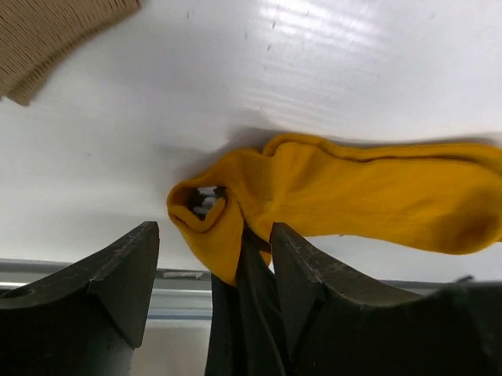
### If the taupe sock at x=12, y=27 slid sideways at a constant speed, which way, right or left, would get it out of the photo sooner?
left

### Would a coin placed midway between the mustard-yellow sock at x=427, y=197 and the taupe sock at x=12, y=27 be on the left of the taupe sock at x=12, y=27 in the photo?
no

### Is the claim 'the taupe sock at x=12, y=27 is nearer the camera than the mustard-yellow sock at x=427, y=197' true?
yes

### Suppose the taupe sock at x=12, y=27 and the mustard-yellow sock at x=427, y=197 traded spots. Would the taupe sock at x=12, y=27 then be nearer the camera than the mustard-yellow sock at x=427, y=197?
no

